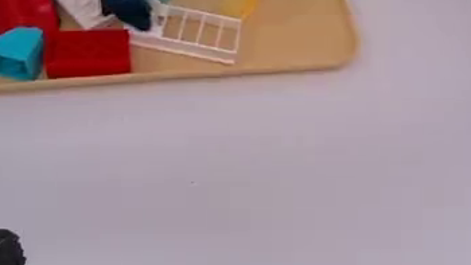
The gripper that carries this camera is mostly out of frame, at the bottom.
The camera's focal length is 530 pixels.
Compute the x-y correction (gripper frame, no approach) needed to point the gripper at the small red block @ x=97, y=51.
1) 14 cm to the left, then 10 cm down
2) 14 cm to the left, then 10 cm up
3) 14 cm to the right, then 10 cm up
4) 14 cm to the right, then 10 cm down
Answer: 1)
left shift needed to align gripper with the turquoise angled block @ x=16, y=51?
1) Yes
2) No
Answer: 1)
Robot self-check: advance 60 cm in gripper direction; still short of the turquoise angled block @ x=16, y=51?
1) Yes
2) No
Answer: 2)
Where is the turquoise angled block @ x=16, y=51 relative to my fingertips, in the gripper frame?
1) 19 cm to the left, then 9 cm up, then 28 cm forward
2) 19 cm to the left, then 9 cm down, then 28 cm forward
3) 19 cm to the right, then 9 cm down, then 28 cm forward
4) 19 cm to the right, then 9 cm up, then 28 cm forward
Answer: 2)
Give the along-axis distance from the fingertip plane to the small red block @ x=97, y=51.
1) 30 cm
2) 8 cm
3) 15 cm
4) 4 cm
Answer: 1)
